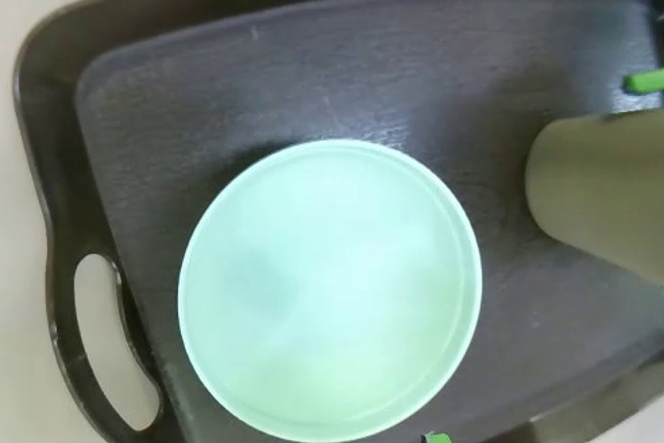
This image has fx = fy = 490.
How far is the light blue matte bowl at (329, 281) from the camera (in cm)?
20.2
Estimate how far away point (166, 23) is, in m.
0.184
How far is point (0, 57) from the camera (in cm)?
17.3
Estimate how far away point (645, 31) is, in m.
0.230
